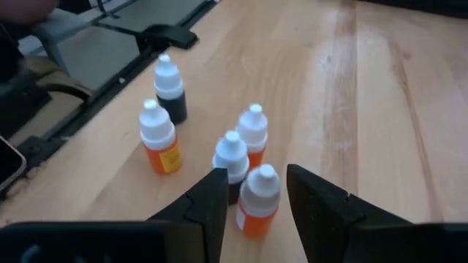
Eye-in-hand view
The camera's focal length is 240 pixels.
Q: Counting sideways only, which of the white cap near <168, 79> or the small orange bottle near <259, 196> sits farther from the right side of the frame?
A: The white cap.
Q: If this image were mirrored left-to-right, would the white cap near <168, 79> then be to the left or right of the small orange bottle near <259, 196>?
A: Right.
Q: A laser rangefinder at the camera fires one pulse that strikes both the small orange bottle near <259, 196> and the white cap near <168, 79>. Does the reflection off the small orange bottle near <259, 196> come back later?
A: No.
